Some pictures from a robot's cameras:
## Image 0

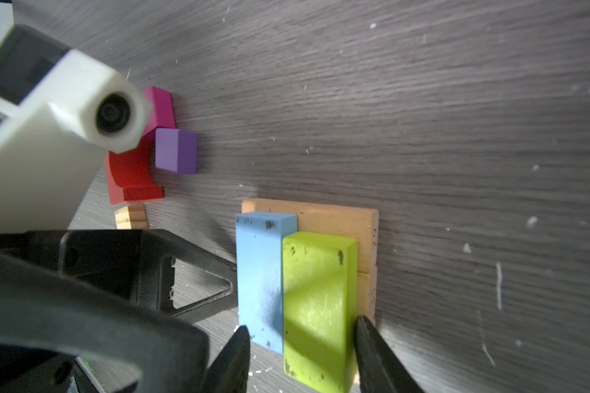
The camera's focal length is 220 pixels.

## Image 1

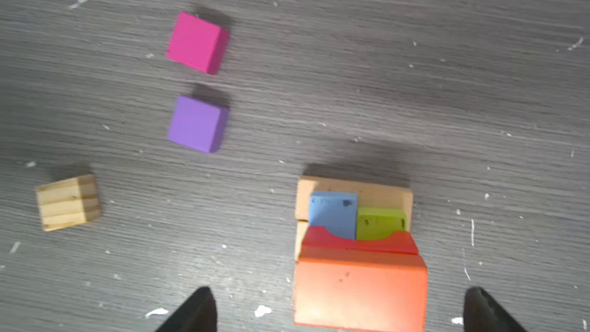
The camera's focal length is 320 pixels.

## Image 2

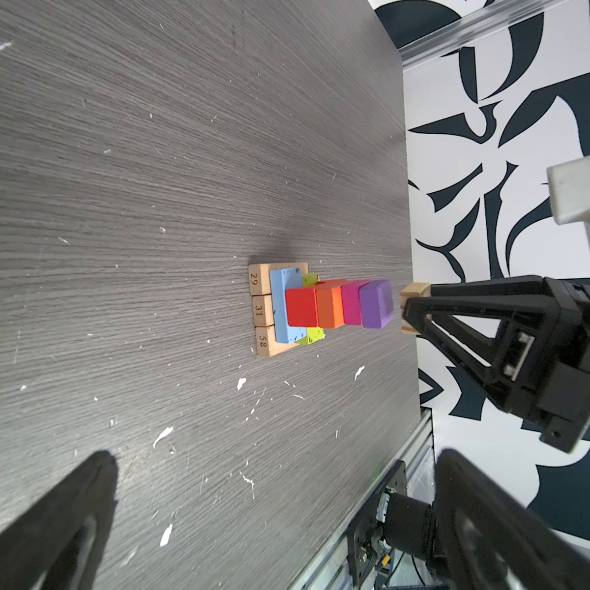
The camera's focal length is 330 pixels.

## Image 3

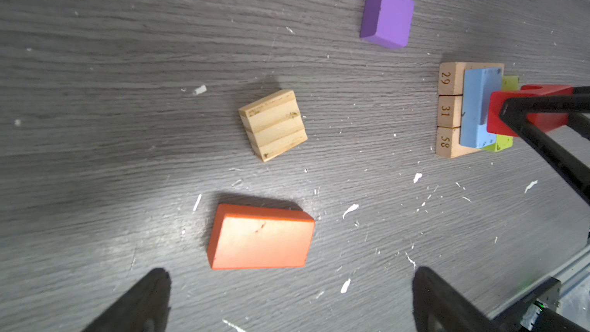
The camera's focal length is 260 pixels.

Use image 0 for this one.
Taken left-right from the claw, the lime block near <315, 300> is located 0.006 metres right.
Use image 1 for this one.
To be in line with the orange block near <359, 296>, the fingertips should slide 0.010 metres right.
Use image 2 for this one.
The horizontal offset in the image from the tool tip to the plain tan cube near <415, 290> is 0.105 metres right.
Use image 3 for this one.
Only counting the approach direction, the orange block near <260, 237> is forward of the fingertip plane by 0.047 metres.
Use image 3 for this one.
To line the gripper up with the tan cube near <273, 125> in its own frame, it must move 0.029 metres up.
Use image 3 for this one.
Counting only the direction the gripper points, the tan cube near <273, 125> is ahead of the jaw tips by 0.068 metres.
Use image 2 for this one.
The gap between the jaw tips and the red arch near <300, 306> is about 0.181 metres.
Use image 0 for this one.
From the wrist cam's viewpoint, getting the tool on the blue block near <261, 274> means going up.
